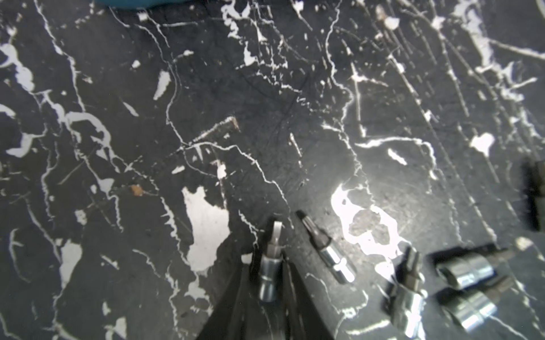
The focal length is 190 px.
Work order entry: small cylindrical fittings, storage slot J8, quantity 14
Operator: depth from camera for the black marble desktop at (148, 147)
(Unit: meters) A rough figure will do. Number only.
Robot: 0.10
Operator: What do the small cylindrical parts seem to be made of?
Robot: They seem to be made of shiny, silver-coloured metal.
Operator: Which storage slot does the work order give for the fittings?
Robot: The work order gives storage slot J8.
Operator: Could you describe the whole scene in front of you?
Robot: I'm looking down at a black surface with a white veined marble pattern. Several small silver cylindrical parts lie on it, mostly towards the lower right, and my dark gripper fingers are at one of them. Part of a teal object shows at the top edge.
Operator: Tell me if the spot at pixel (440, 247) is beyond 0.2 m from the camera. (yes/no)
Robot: No
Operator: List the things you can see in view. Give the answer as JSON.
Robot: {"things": ["black marble-patterned surface with white veins", "several small silver metal cylindrical parts with narrower tips", "dark gripper fingers", "teal object partly visible at the top edge", "dark object partly visible at the right edge"]}
